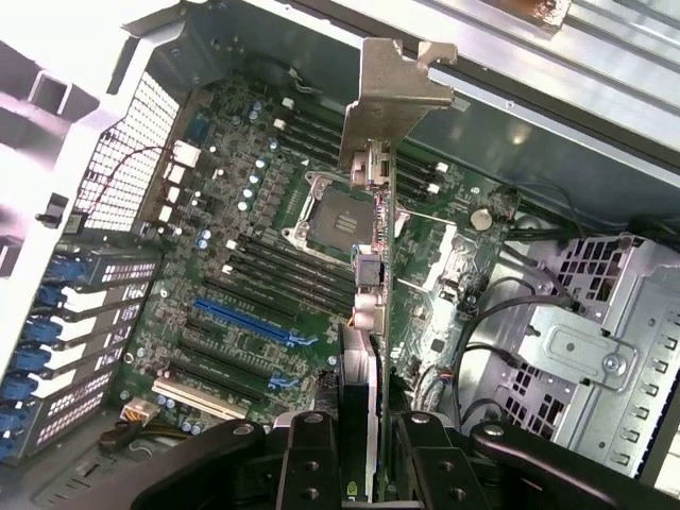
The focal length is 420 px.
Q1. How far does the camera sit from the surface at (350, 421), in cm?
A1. 12.5 cm

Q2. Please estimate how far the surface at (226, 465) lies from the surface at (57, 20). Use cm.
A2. 47.4 cm

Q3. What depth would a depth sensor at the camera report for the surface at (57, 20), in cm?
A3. 39.3 cm

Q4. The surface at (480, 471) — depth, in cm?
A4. 9.6 cm

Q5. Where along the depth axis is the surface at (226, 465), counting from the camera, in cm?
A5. 9.1 cm

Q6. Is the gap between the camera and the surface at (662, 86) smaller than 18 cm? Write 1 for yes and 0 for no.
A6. 0

